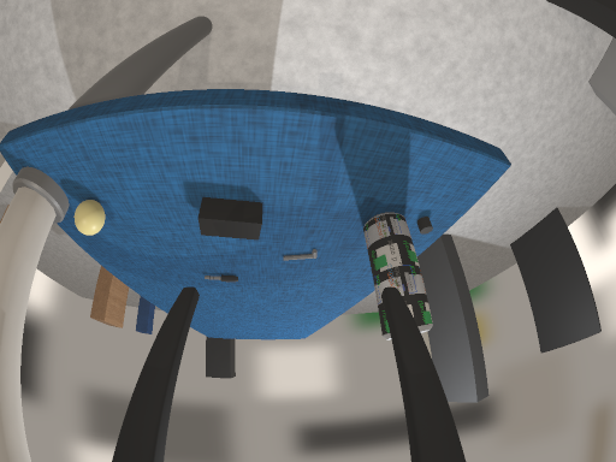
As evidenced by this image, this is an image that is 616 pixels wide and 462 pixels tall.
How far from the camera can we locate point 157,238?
275mm

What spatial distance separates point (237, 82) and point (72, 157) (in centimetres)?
83.9

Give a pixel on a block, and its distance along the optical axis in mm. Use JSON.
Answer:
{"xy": [230, 218], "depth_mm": 213}

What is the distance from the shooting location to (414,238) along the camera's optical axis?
1.058 feet

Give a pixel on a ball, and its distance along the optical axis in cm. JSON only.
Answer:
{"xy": [89, 217], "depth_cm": 17.7}

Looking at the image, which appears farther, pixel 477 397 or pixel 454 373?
pixel 454 373

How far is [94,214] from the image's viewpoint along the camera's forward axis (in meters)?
0.182

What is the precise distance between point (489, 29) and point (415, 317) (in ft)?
3.833

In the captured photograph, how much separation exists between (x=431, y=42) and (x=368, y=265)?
0.921 metres

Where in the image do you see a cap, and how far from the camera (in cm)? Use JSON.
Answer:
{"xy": [425, 225], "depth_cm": 26.8}

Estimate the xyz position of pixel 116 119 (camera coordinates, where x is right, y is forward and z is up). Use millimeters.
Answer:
(-145, 127, 84)

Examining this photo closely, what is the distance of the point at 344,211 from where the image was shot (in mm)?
254

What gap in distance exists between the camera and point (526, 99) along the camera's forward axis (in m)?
0.774

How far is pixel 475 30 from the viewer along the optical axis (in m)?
0.554

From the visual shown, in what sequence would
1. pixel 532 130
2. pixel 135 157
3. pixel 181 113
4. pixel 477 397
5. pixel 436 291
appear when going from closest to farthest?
pixel 181 113
pixel 135 157
pixel 532 130
pixel 477 397
pixel 436 291

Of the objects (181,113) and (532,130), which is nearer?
(181,113)

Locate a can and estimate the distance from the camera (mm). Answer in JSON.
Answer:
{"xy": [396, 267], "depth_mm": 223}

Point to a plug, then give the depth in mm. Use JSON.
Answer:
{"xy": [223, 278], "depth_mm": 383}

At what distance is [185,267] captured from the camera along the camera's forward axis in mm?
358

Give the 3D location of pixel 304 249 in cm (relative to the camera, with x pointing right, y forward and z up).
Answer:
(-0.4, 32.5, -2.5)

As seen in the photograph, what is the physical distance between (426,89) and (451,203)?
90.6cm

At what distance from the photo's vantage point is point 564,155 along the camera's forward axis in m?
1.066

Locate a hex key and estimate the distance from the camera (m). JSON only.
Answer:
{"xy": [298, 256], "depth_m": 0.335}
